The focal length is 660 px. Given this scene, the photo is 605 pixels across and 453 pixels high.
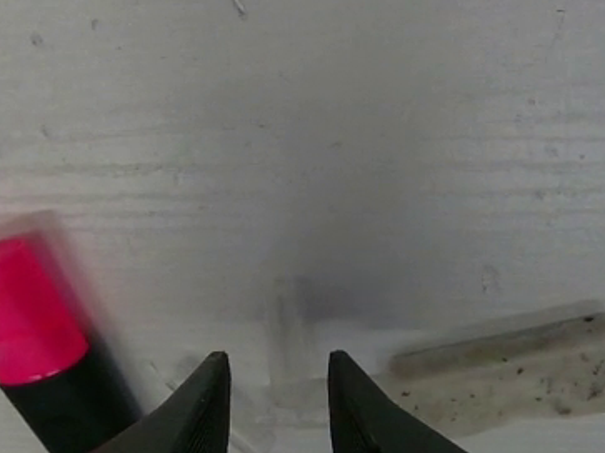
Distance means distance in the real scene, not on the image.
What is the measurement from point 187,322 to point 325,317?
3.5 centimetres

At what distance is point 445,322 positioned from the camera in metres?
0.156

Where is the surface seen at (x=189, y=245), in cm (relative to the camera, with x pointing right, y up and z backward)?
(-2.7, -0.5, -15.4)

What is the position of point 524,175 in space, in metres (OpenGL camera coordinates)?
(0.046, 0.011, -0.140)

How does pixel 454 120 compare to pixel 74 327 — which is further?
pixel 74 327

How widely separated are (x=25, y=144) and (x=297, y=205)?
6.3 centimetres

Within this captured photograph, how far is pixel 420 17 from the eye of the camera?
0.421ft

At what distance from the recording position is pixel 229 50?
13.4 cm

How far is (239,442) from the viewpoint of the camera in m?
0.179

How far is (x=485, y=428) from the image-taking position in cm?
15.6

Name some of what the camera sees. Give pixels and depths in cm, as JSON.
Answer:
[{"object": "speckled pale eraser", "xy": [514, 372], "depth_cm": 14.9}, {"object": "pink-capped black highlighter", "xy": [32, 330], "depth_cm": 15.2}]

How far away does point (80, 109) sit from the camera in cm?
14.2

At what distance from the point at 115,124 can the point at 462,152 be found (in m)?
0.074

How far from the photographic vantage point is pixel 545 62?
130 mm

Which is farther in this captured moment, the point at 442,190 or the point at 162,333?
the point at 162,333

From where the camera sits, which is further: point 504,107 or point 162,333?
point 162,333

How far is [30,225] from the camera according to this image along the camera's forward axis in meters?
0.156

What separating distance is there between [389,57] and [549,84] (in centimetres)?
3.2
